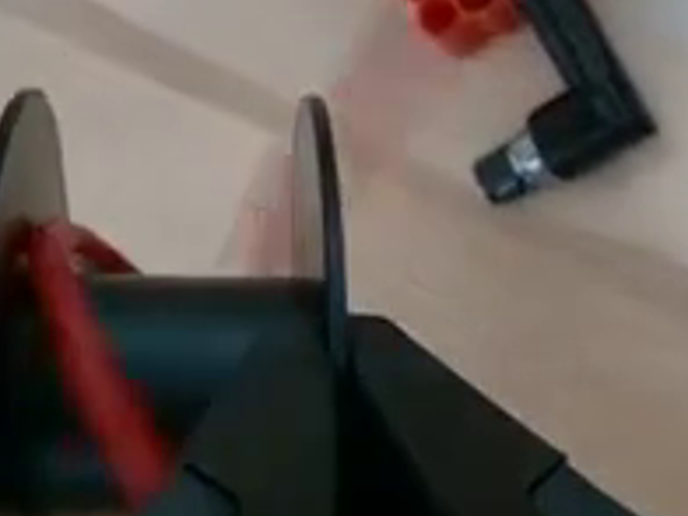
How far from the camera would you say the spot at pixel (321, 8) is?
23.6 cm
How far from the camera would you say the spot at pixel (198, 496) is?
6.9 cm
How far from the camera would you say the spot at pixel (208, 156) is?
24.4 cm
How far from the camera would you say the spot at pixel (33, 394) is?
11.2 cm
How far from the camera would you say the spot at pixel (187, 472) is?
7.2 cm
